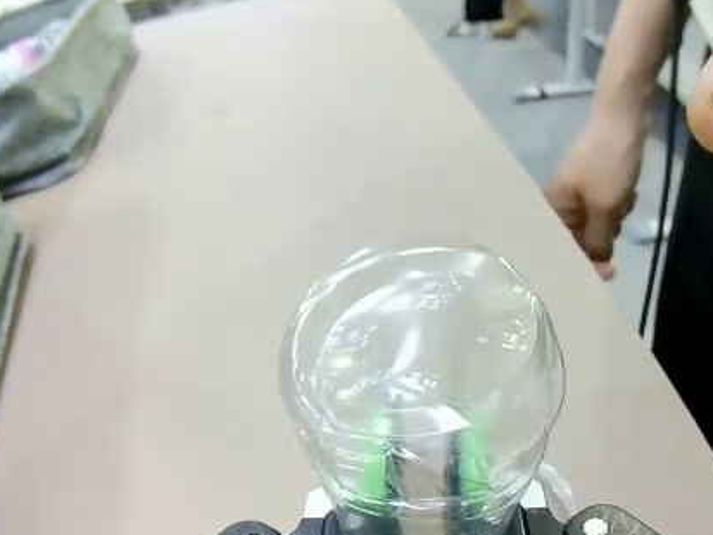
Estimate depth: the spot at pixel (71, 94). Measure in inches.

16.2 inches

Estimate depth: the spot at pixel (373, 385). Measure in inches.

3.8 inches

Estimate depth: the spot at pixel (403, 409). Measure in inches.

3.6 inches

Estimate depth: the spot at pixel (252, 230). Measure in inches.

12.7 inches

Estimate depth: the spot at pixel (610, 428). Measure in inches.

8.0 inches

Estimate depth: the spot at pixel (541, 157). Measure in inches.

78.7 inches

